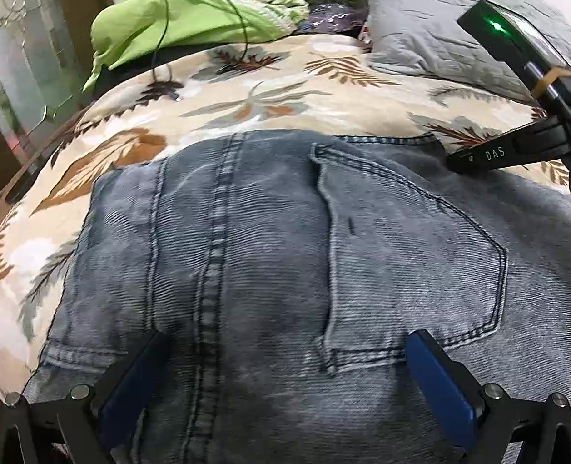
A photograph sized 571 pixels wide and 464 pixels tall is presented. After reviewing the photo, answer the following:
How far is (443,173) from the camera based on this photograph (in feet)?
0.607

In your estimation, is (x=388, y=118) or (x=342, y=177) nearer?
(x=342, y=177)

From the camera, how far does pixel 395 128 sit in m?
0.263

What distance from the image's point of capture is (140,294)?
4.43 inches

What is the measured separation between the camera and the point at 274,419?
0.085 metres

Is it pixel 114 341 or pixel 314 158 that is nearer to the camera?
pixel 114 341

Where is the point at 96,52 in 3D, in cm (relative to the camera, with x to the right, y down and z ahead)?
(-36.4, -36.0, 36.3)

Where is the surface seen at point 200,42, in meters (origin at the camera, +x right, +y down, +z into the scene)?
(-0.150, -0.341, 0.397)

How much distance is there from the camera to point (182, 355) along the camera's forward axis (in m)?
0.100

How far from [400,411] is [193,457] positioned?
0.272ft

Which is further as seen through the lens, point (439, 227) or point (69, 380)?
point (439, 227)

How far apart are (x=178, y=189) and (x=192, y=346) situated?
81 mm

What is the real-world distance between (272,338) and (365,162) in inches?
4.38

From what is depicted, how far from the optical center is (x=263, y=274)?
11.0 cm

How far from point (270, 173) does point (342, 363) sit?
0.309ft

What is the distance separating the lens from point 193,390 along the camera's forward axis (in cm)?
9.3

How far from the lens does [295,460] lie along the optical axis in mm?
76

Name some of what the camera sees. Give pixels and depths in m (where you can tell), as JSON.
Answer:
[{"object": "glass-panelled door", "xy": [14, 53]}, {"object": "leaf-patterned blanket", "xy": [269, 98], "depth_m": 0.315}, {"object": "back pocket", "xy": [414, 266], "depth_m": 0.124}, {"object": "grey quilted pillow", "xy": [432, 30]}, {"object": "green cloth", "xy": [178, 21]}]
